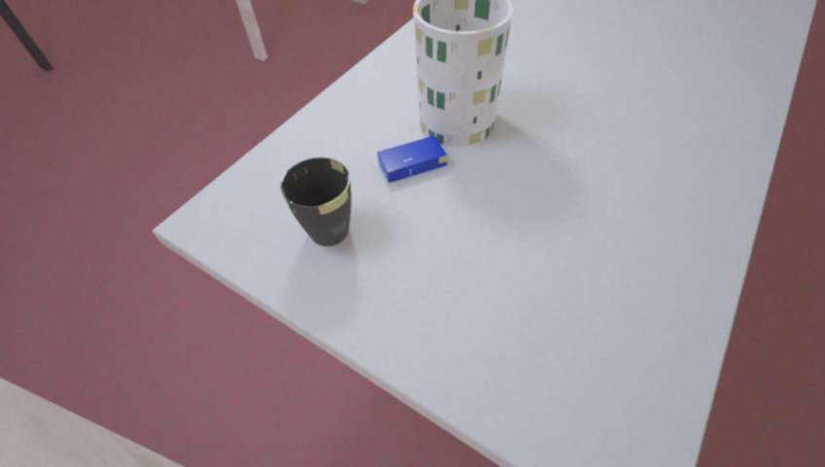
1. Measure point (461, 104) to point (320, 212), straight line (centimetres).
25.6
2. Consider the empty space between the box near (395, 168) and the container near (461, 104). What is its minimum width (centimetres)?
0.8
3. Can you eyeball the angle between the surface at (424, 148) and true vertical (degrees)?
90
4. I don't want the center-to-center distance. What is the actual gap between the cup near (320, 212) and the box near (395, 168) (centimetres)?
8.0
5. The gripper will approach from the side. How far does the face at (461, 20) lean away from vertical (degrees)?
1
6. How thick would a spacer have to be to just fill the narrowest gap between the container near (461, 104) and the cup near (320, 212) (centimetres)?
17.8
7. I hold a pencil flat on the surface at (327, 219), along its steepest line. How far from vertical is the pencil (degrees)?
7
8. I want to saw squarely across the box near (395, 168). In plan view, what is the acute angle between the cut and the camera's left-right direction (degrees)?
71
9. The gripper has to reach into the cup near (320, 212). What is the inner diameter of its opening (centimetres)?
7.7
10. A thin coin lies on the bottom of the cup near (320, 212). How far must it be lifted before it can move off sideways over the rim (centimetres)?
8.9
